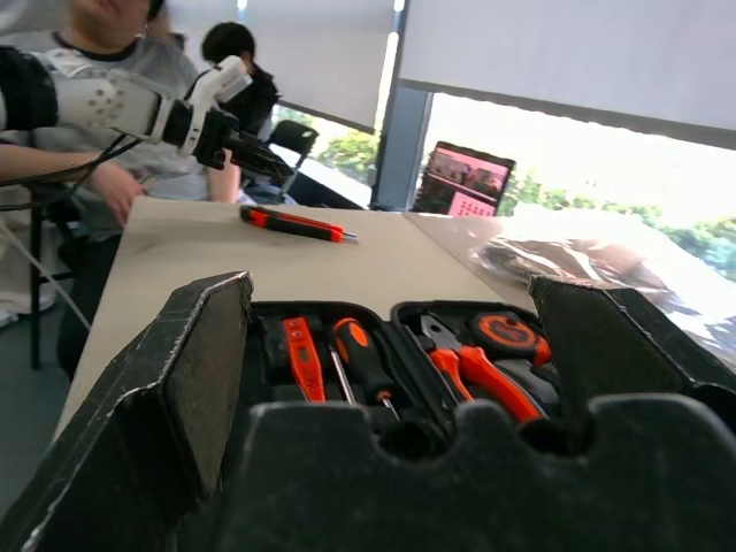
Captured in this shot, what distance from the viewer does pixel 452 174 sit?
3.814 ft

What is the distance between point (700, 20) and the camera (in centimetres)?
59.6

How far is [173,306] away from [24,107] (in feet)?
1.350

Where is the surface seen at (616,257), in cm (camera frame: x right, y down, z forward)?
(31.6, -2.2, 55.5)

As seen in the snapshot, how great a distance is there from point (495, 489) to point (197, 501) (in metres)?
0.045

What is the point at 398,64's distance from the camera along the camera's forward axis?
113.2cm

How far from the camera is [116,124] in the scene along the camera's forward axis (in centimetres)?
43.2

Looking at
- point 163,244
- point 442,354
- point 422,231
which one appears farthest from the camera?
point 422,231

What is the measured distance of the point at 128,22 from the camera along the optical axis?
86.2cm

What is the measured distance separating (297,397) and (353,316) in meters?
0.106

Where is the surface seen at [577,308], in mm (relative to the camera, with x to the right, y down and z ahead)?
(40, 6, 84)

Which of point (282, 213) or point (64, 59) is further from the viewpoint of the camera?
point (282, 213)

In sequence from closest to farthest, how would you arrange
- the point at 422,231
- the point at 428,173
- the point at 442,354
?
the point at 442,354
the point at 422,231
the point at 428,173

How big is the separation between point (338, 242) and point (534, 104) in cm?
47.6

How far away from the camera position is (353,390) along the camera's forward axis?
0.962 ft

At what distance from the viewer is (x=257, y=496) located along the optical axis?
0.149 feet

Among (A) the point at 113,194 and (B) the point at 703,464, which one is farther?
(A) the point at 113,194

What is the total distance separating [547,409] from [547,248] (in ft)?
0.864

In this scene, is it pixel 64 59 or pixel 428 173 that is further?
pixel 428 173

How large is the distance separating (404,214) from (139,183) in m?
0.664

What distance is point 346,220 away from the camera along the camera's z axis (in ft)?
2.126

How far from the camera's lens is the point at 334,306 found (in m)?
0.358

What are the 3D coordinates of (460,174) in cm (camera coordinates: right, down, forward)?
(25.0, -25.3, 113.6)
